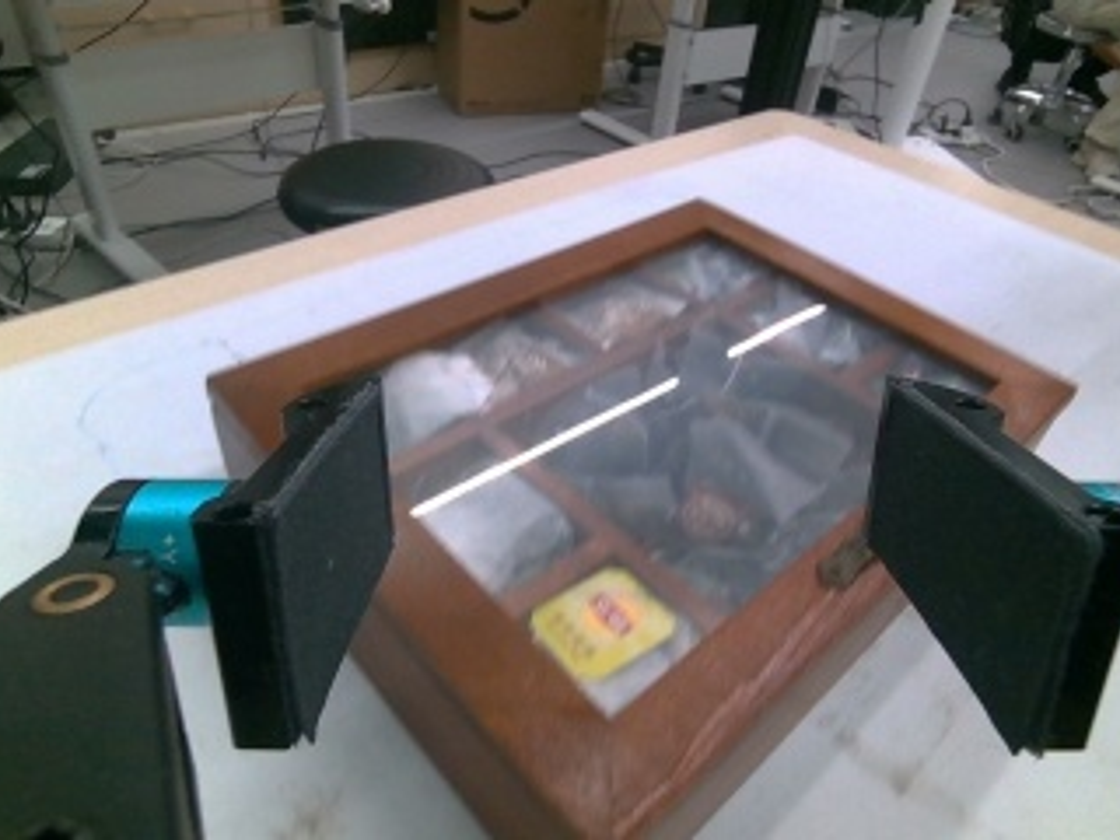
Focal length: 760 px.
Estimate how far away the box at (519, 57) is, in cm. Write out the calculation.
Real size: about 56.1 cm
Edge pixels: (439, 57), (603, 57)
Size in pixels = 603 - 439 = 164 px
Depth = focal length * real size / size in pixels = 760 * 56.1 / 164 = 260.0 cm
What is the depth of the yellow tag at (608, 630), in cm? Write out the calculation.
Real size: about 2.5 cm
Edge pixels: (578, 585), (628, 661)
Size in pixels = sqrt((628 - 578)^2 + (661 - 585)^2) = 91 px
Depth = focal length * real size / size in pixels = 760 * 2.5 / 91 = 20.9 cm
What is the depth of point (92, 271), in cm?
164.8
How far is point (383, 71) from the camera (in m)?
2.606
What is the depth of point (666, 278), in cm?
35.0
